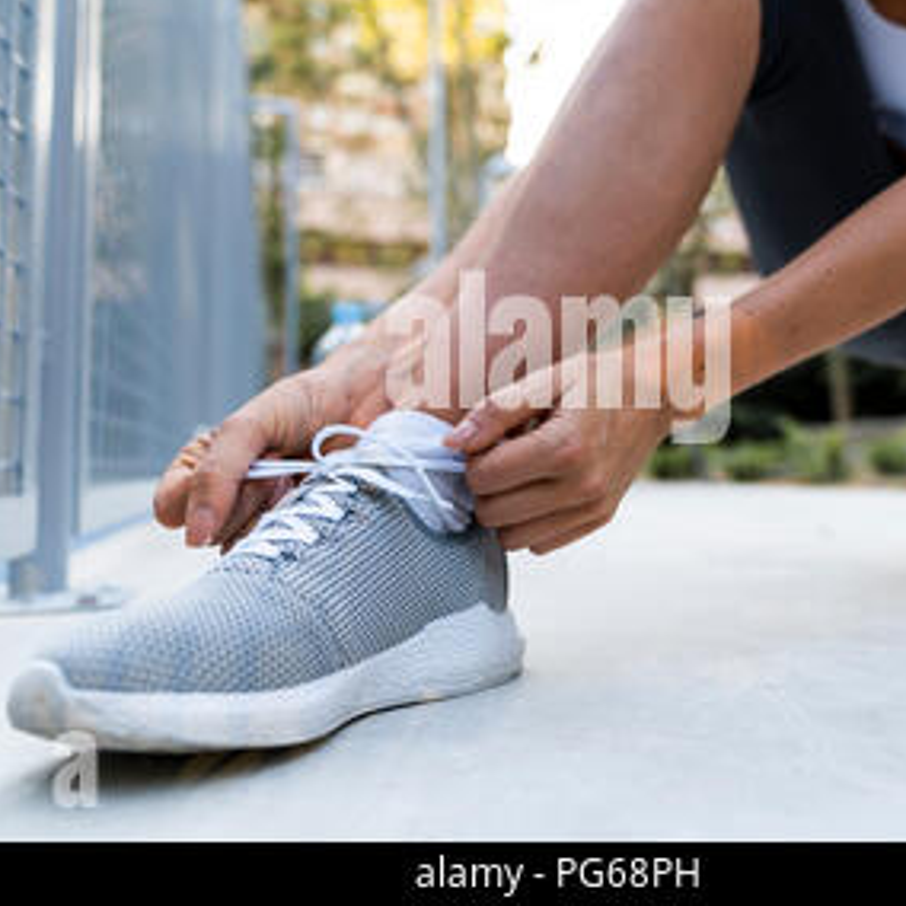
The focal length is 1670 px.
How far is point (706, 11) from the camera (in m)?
0.984
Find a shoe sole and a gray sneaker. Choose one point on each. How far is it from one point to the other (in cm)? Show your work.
Shoe sole: pixel (275, 709), depth: about 69.9 cm
Gray sneaker: pixel (291, 620), depth: about 72.4 cm
Offset in the image plane: about 3.4 cm
Depth offset = 72.4 - 69.9 = 2.5 cm
Total distance = sqrt(offset in the image plane^2 + depth offset^2) = sqrt(3.4^2 + 2.5^2) = 4.2 cm
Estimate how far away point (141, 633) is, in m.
0.678
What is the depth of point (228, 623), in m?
0.703
